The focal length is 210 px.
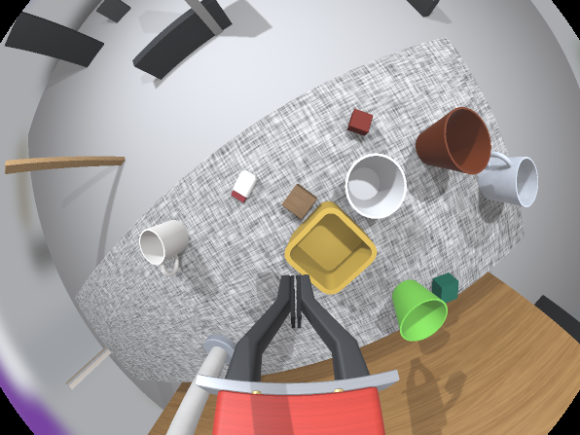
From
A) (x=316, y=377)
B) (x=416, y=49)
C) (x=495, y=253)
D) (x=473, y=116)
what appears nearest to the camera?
(x=473, y=116)

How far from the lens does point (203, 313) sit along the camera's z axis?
43.0cm

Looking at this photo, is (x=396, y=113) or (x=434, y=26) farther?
(x=434, y=26)

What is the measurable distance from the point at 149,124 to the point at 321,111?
5.147 ft

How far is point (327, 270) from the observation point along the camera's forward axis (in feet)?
1.19

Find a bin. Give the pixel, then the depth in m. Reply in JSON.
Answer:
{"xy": [330, 248], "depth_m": 0.354}

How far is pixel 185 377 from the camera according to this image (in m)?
0.52

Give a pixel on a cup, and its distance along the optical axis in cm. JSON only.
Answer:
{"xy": [376, 186], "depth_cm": 32.2}

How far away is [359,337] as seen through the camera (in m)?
0.39

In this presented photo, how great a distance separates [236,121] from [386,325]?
126.6cm

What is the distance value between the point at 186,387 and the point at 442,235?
4.481 ft

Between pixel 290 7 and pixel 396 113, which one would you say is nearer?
pixel 396 113

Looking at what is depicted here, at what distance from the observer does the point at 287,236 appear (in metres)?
0.36

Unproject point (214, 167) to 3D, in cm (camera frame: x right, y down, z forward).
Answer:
(-13.6, -8.9, 35.6)

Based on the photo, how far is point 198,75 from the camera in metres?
1.14

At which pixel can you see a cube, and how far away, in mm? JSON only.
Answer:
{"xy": [299, 201], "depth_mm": 310}

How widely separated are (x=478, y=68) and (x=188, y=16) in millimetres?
2064

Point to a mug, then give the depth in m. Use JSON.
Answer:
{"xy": [170, 240], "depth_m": 0.335}

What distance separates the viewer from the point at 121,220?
1.46 m

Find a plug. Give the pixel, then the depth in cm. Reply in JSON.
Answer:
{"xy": [244, 185], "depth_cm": 34.2}

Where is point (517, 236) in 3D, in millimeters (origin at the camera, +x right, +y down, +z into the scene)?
(550, 50, 292)

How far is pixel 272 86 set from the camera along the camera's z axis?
110.3 centimetres
